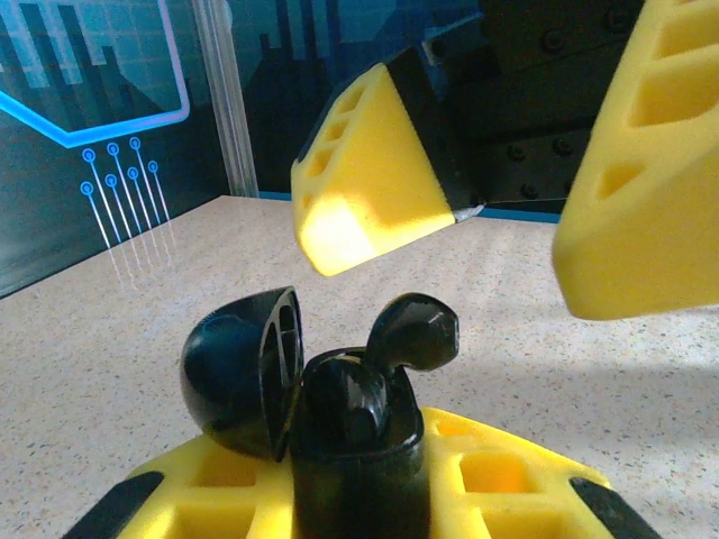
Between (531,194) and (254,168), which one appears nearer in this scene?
(531,194)

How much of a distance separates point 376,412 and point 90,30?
680 mm

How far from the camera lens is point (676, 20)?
64mm

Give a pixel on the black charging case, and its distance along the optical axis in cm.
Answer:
(360, 449), 5.7 cm

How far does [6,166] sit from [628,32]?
0.599m

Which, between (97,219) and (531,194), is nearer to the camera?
(531,194)

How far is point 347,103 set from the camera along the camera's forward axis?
0.137 meters

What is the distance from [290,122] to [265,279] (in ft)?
1.183

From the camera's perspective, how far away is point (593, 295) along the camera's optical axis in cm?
6.0

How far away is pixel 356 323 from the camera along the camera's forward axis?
398 millimetres

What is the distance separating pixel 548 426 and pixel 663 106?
26.1 cm

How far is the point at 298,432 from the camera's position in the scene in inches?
2.41

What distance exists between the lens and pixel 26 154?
500 millimetres

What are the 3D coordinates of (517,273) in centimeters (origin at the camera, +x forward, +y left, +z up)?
(46.0, -16.6, -0.5)

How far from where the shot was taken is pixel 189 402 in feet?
0.198

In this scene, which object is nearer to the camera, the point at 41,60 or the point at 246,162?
the point at 41,60

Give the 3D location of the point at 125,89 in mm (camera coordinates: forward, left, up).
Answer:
(601, 325, 249)

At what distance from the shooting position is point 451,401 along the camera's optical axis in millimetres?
304
